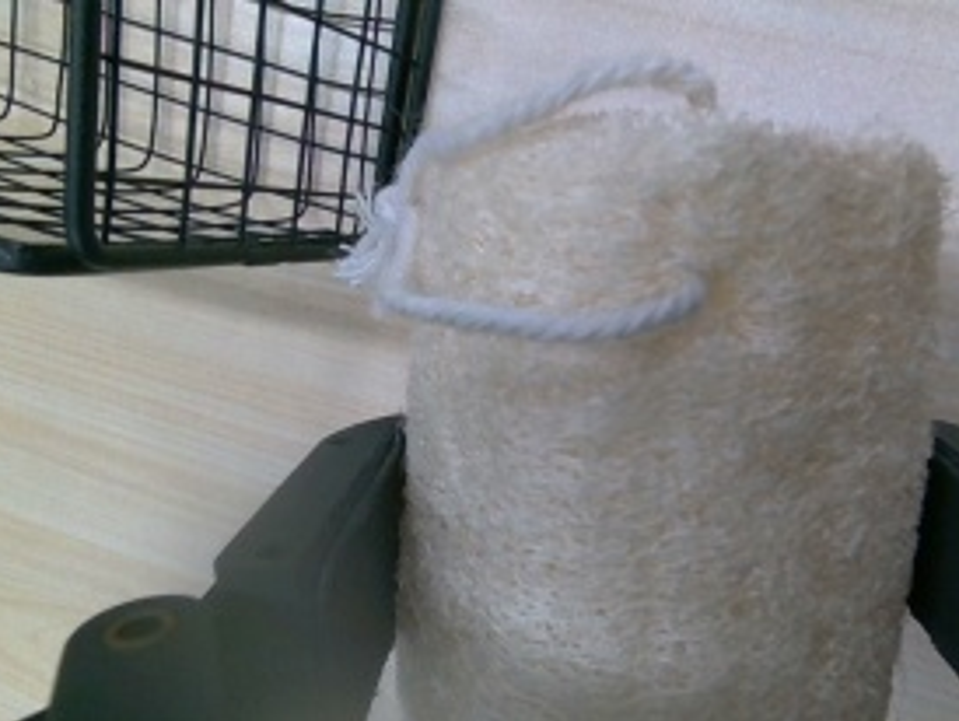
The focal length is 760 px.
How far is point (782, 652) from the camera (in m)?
0.074
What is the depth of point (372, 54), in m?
0.147
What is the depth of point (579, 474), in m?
0.069
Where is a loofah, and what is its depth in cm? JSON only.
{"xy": [663, 491], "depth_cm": 6.9}
